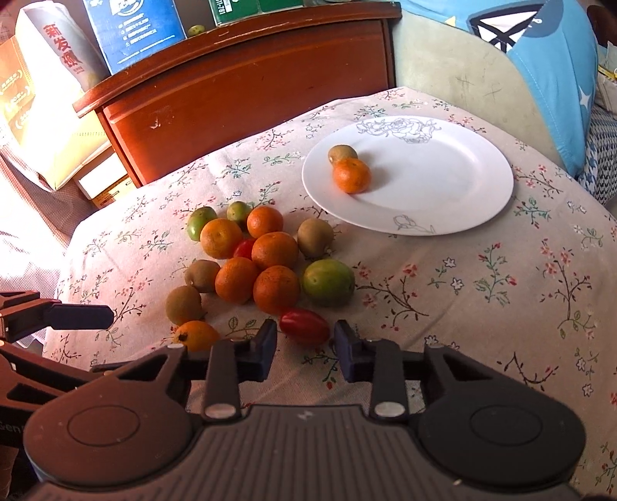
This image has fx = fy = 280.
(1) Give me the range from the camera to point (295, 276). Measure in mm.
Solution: Its depth is about 180 mm.
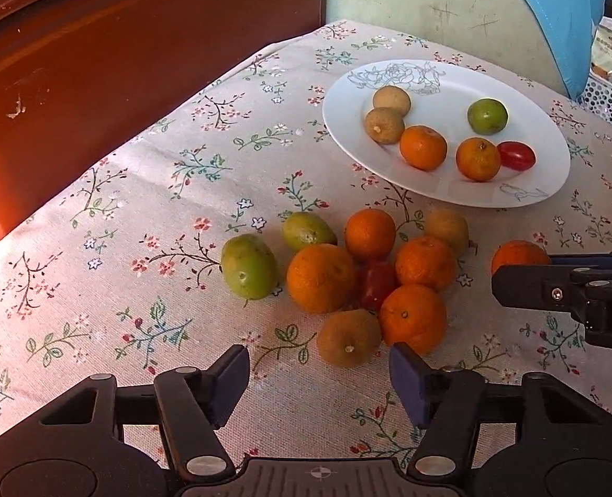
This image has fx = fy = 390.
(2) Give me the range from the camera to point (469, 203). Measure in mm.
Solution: Its depth is about 221 mm.
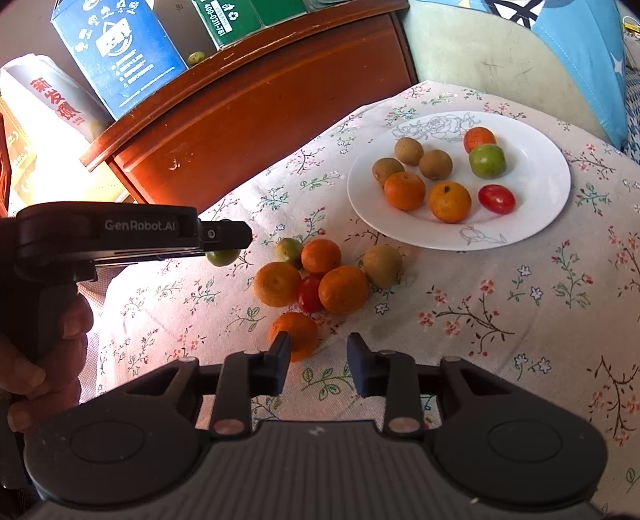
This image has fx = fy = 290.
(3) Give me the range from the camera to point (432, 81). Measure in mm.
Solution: Its depth is about 362 mm.
